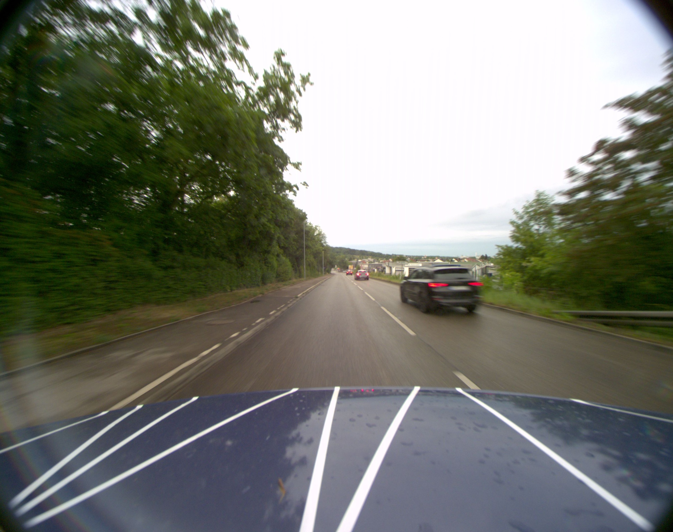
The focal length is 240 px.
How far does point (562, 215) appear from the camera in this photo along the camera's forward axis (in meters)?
6.98

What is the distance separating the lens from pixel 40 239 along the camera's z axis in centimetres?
499

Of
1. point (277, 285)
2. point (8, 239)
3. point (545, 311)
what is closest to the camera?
point (8, 239)

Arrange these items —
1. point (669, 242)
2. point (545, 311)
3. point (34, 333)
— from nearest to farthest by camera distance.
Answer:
point (34, 333) → point (669, 242) → point (545, 311)

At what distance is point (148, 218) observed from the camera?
837 cm

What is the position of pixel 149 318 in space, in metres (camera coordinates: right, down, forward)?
(-5.75, 1.50, 7.23)

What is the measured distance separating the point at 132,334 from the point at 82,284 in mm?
1869

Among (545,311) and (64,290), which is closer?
(64,290)

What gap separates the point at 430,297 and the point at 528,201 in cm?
1329

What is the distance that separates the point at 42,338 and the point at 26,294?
102 cm

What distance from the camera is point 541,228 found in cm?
1530

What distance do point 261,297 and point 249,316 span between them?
5488 millimetres

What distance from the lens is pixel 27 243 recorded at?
15.6 feet

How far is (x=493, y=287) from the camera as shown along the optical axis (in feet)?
19.1

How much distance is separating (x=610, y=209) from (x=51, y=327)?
13461mm

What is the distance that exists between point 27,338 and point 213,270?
777 cm

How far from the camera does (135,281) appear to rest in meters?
7.57

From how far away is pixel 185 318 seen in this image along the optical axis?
7.53 meters

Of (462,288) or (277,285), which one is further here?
(277,285)

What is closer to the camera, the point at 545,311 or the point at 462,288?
the point at 462,288

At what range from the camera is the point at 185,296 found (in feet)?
32.1

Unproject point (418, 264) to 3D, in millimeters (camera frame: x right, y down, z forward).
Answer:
(25185, -1361, 73604)

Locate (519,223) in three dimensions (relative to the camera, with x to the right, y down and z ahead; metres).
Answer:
(12.38, -3.09, 16.10)
